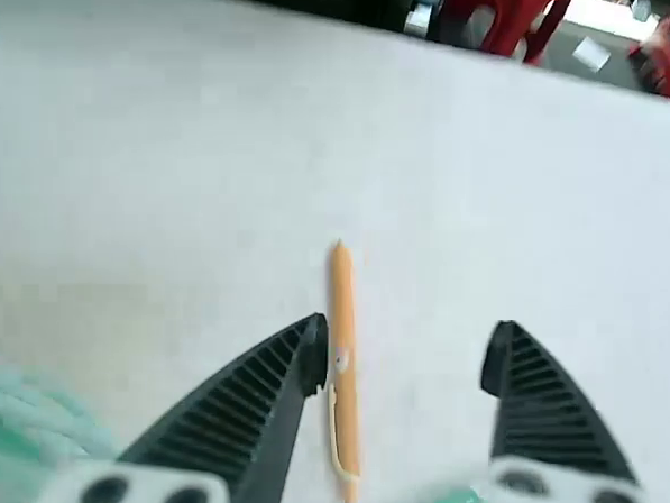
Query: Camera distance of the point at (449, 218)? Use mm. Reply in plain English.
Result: The camera is 321 millimetres from the point at (449, 218).
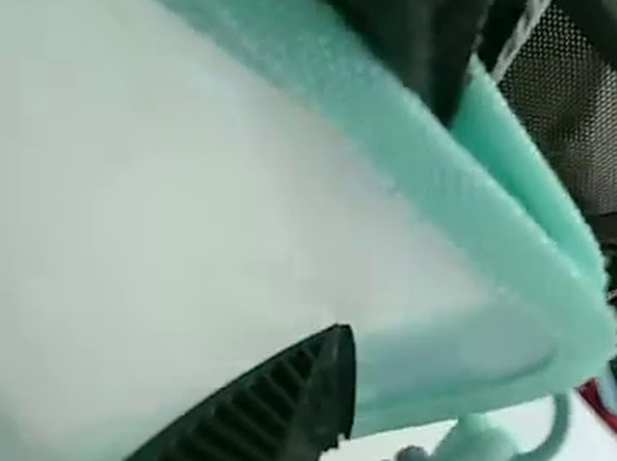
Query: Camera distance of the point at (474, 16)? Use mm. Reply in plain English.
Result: The camera is 99 millimetres from the point at (474, 16).
